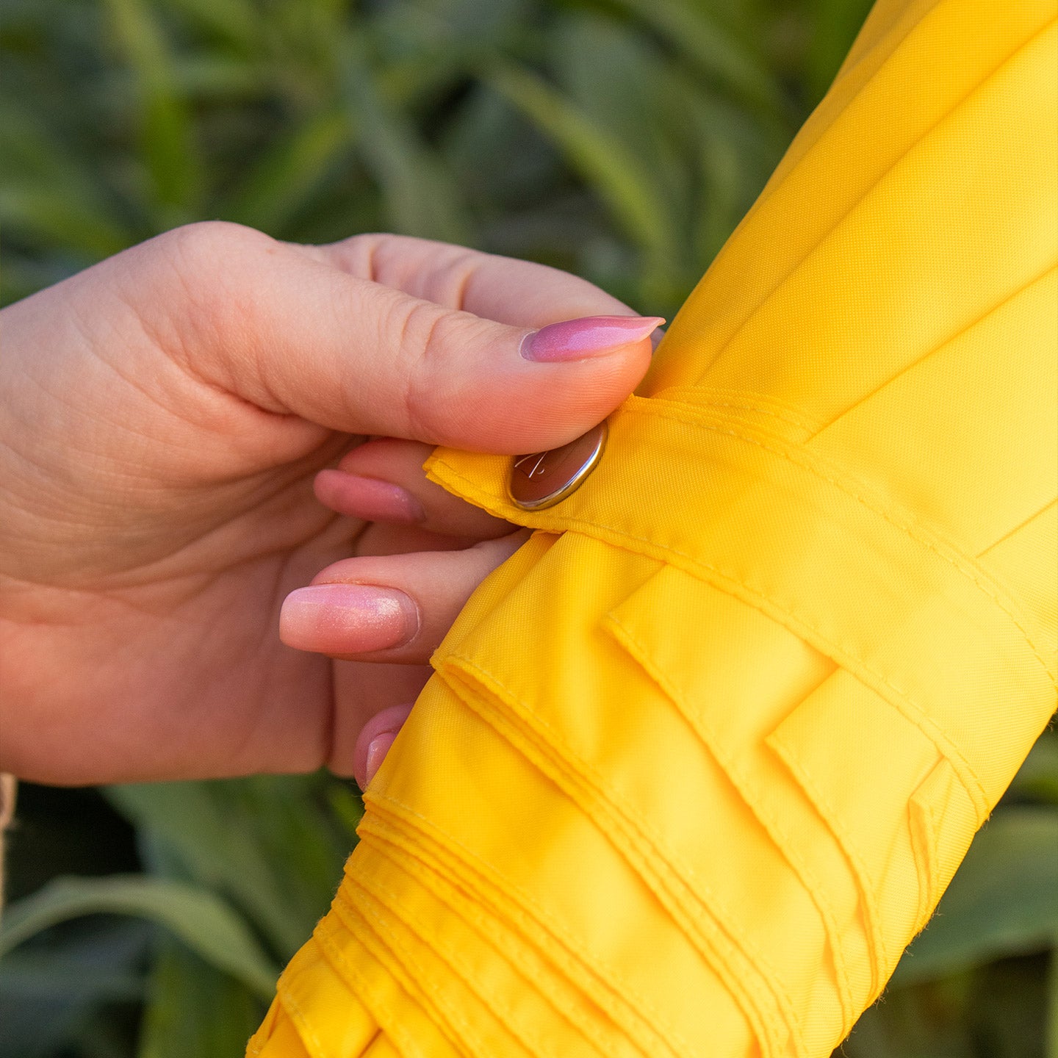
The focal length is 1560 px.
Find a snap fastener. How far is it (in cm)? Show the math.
Location: (555, 471)
Edge pixels: (511, 499), (605, 438)
Apparent size = √((605 - 511)² + (499 - 438)²) = 112 px
Physical size ≈ 1.5 cm
Distance = focal length × physical size / apparent size = 1560 × 1.5 / 112 = 20.9 cm
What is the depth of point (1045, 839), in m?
0.269
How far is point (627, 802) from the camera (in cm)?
17.7
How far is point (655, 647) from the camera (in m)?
0.183
